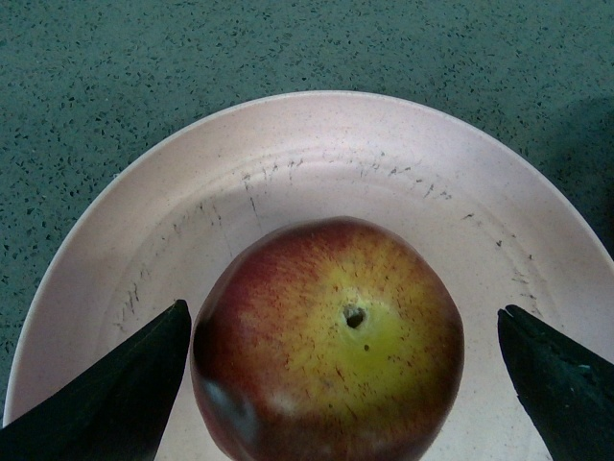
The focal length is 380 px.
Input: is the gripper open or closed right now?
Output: open
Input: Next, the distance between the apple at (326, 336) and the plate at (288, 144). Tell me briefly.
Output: About 10.7 cm.
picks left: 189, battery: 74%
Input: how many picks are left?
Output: There are 189 picks left.
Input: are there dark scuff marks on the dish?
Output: yes, there are
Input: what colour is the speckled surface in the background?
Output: dark green
